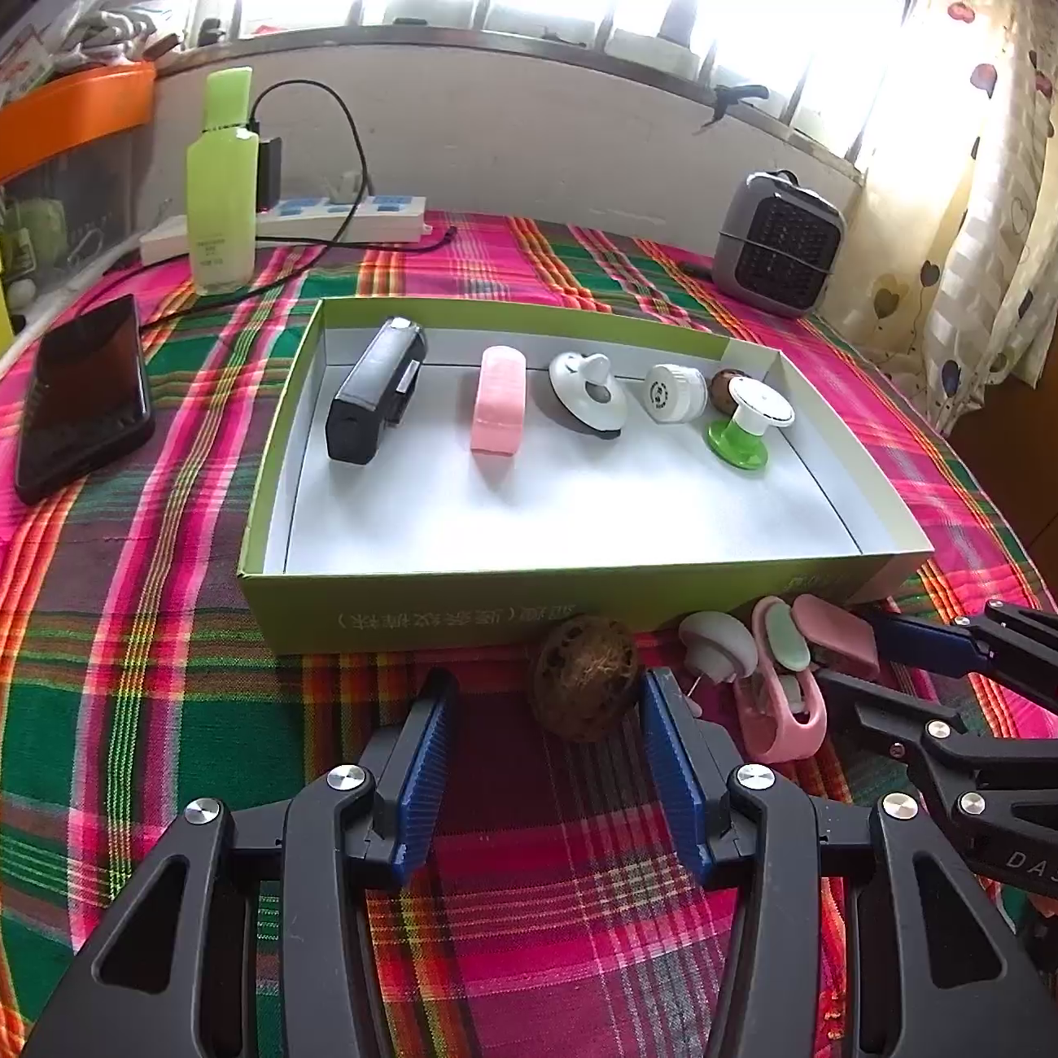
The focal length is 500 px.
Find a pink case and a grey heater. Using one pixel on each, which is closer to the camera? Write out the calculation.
Pink case: pixel (497, 400), depth ≈ 17.3 cm
Grey heater: pixel (780, 241), depth ≈ 35.2 cm
Comparison: 17.3 < 35.2
Closer to the camera: pink case
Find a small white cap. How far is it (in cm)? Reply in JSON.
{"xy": [674, 393], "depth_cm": 20.9}
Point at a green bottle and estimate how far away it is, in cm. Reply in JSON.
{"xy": [222, 184], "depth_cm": 18.8}
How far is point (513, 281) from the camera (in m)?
0.310
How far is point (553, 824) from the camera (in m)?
0.112
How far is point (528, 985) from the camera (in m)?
0.084
